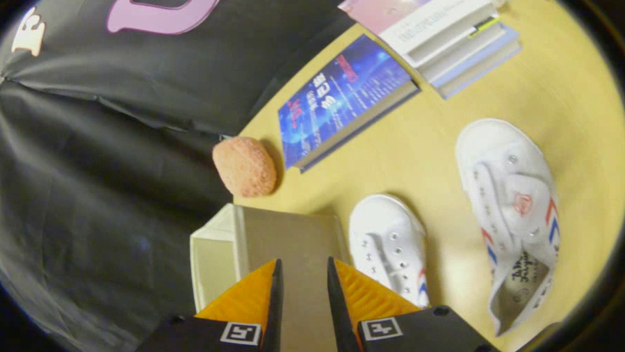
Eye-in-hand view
nearer the camera? the point at column 452, row 224 or the point at column 268, row 23
The point at column 452, row 224 is nearer.

Tell me the distance from the camera to the point at column 407, row 222.
21.3 centimeters.

How far does the camera sit from the point at column 231, row 163?
It's roughly 44.0 centimeters from the lens.

The point at column 289, row 19 is how far from the camera?
I'd estimate 45.0 centimeters.

How much is the distance from the point at column 289, row 19 to the point at column 148, row 85?
Looks like 47.7 centimeters.

Report the depth value at the point at column 246, row 215.
About 22.0 centimeters from the camera.

How far does the point at column 148, row 85 lie from the point of view of this shot?
The camera is 51.9 centimeters from the point at column 148, row 85.

